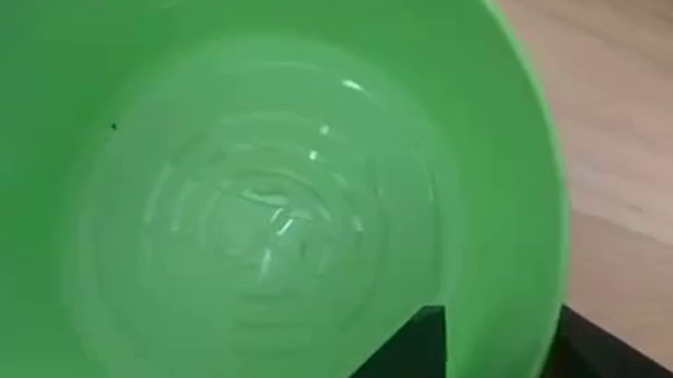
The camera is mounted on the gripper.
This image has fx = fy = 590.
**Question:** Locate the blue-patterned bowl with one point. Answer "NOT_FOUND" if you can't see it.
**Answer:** NOT_FOUND

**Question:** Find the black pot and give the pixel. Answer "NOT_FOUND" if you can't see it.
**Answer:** NOT_FOUND

